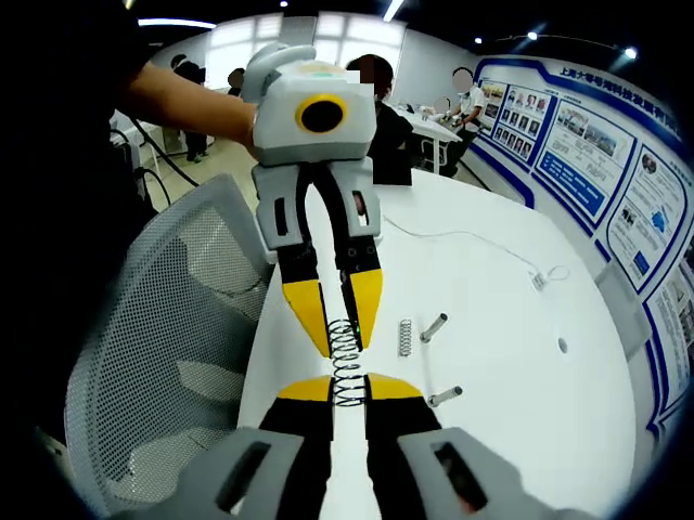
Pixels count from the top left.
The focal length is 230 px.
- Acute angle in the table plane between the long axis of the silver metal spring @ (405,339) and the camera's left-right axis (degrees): 83
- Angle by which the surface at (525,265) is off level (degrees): 0
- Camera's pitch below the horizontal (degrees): 45
